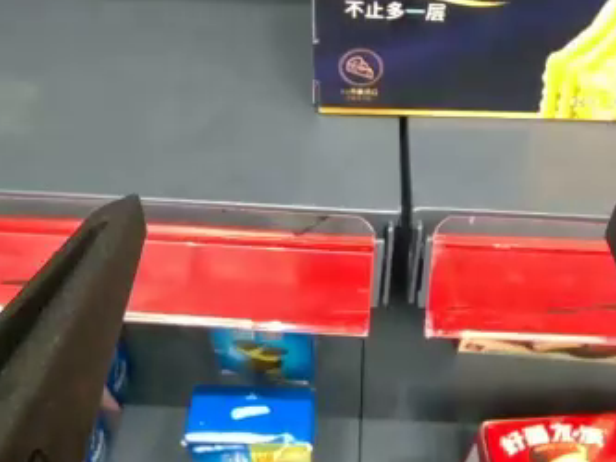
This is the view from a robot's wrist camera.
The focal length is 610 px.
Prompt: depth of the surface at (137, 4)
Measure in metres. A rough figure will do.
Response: 0.30 m

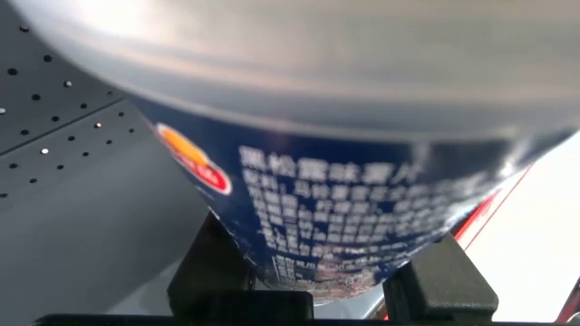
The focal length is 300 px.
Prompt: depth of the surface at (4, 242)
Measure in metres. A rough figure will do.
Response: 0.25 m

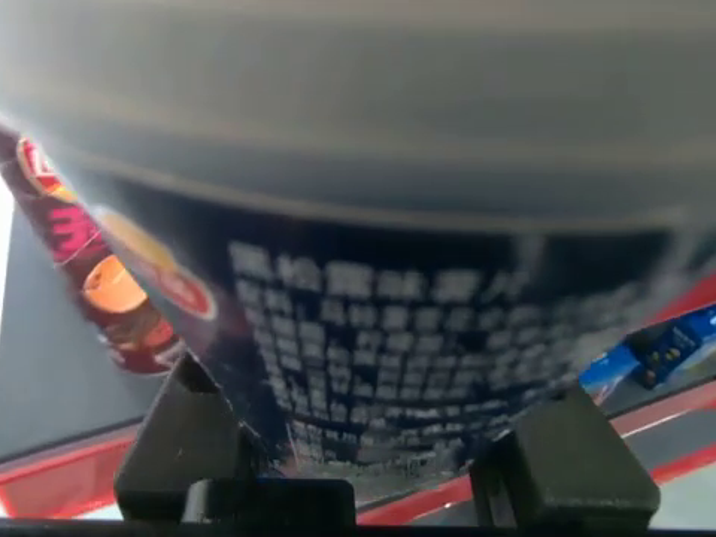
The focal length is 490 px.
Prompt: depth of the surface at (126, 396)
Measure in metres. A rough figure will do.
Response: 0.27 m

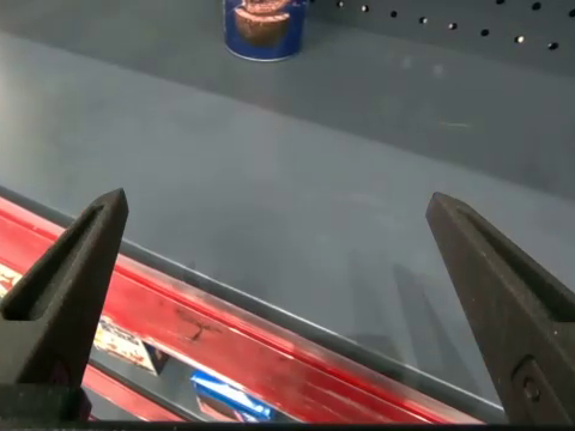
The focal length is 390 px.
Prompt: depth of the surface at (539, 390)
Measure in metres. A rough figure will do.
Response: 0.08 m

